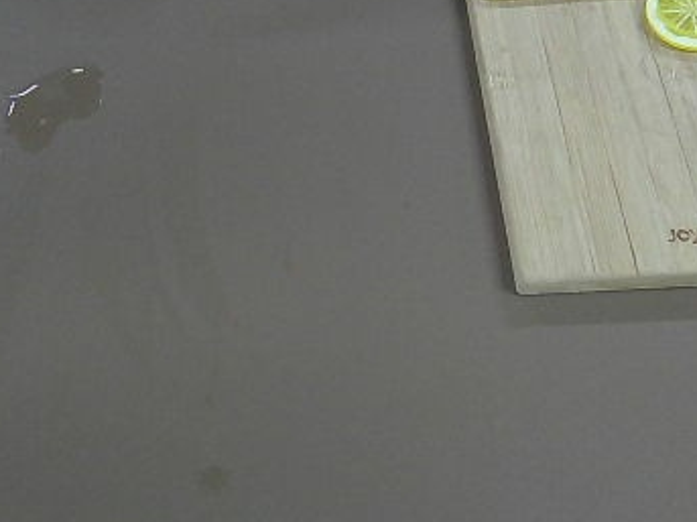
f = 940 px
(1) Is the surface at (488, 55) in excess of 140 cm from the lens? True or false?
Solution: false
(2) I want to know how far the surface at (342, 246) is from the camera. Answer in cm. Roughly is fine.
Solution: 54 cm
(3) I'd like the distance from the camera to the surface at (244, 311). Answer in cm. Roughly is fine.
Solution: 52 cm
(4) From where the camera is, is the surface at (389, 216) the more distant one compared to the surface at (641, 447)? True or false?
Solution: true
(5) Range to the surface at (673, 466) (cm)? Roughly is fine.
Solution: 47 cm
